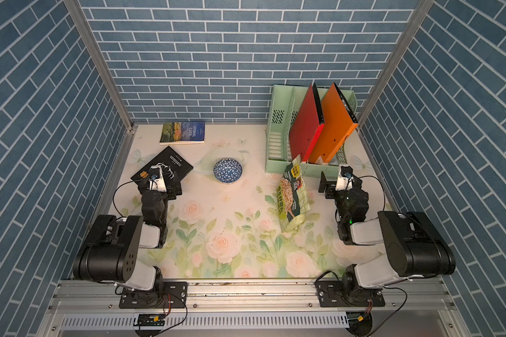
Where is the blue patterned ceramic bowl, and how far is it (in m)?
(227, 170), 1.035 m
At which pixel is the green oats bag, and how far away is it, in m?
(293, 205), 0.810 m
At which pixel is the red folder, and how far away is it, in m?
(308, 121), 0.813 m
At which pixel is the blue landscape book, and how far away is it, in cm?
(173, 133), 117.9 cm
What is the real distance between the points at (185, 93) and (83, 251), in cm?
81.2
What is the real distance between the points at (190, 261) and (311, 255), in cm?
41.5
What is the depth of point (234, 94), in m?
1.131
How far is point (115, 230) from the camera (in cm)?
52.1
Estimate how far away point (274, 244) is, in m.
0.853
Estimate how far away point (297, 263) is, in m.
0.816
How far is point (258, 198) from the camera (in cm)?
97.1
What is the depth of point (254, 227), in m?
0.893
